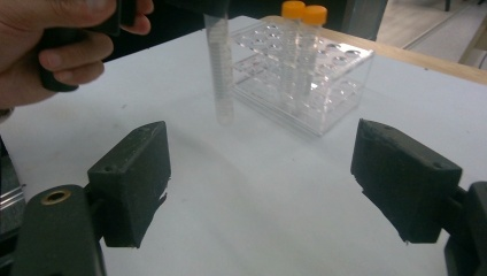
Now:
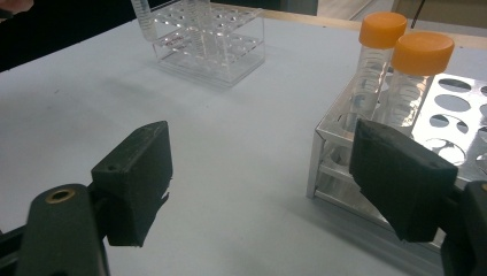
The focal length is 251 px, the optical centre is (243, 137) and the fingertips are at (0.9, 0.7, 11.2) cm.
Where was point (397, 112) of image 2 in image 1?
out of view
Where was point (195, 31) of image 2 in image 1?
[290, 67]
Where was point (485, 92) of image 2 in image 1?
out of view
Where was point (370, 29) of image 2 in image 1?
out of view
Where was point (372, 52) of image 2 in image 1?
out of view
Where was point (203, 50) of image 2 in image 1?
[294, 88]
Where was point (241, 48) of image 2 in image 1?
[340, 92]
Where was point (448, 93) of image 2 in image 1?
out of view
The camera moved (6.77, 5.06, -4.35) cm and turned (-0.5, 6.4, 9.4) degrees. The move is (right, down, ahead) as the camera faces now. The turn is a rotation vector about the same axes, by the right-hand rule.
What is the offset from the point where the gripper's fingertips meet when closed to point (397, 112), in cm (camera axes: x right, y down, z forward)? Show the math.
Match in image 1: out of view, so can't triangulate
Depth by eye ≈ 12.5 cm
Right of the camera = (x - centre x) · depth / focal length = (397 - 243) · 12.5 / 251 = 7.7 cm
Down from the camera = (y - centre y) · depth / focal length = (112 - 137) · 12.5 / 251 = -1.2 cm
Offset = (right, down, depth) - fingertips = (7.7, -1.2, 12.5) - (0.9, 0.7, 11.2) = (6.8, -1.9, 1.3) cm
Between the fingers? no
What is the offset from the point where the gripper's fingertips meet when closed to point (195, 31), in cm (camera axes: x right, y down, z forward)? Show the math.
Match in image 1: (290, 67)
Lens distortion: small
Without the rotation = (290, 67) rotated by (0.5, -6.4, -9.4) degrees = (250, 61)
Shift in x = 250 - 195 = 55 px
Pixels from centre = 250 - 243 = 7 px
Depth = (focal length · move right - pixels from centre · move ahead) / shift = (251 · 6.77 - 7 · (-4.35)) / 55 = (1699.27 - (-30.45)) / 55 = 1729.72 / 55 = 31.4 cm
Right of the camera = (x - centre x) · depth / focal length = (195 - 243) · 31.4 / 251 = -6.0 cm
Down from the camera = (y - centre y) · depth / focal length = (31 - 137) · 31.4 / 251 = -13.3 cm
Offset = (right, down, depth) - fingertips = (-6.0, -13.3, 31.4) - (0.9, 0.7, 11.2) = (-6.9, -14.0, 20.2) cm
Between the fingers? no
